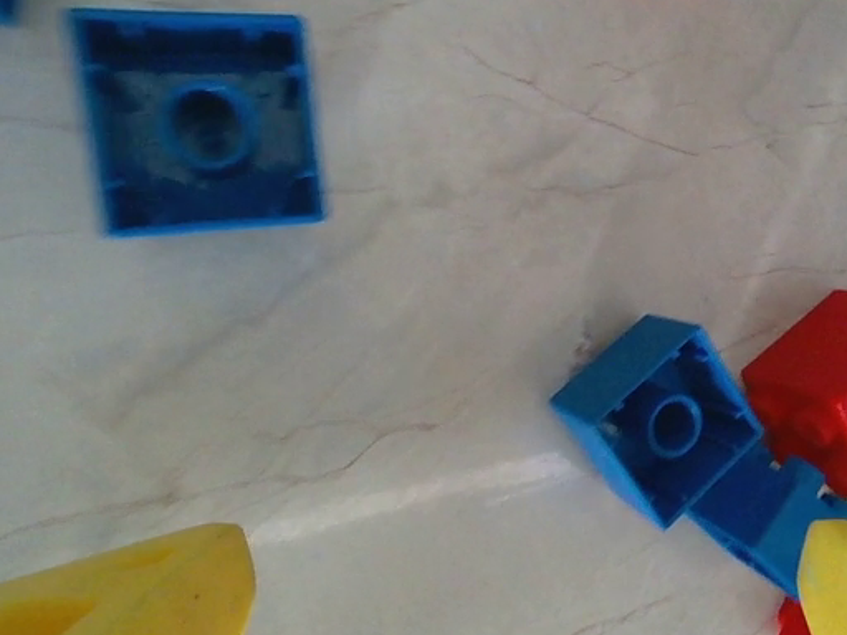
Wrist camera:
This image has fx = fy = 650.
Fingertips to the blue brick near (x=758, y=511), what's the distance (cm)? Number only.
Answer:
7.1
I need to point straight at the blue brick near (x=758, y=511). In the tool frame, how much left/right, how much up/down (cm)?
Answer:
5.1 to the right / 2.9 down
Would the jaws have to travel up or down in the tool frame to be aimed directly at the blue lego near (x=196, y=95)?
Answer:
up
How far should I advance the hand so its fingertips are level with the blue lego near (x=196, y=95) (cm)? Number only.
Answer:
3.3
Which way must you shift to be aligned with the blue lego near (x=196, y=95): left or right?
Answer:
left
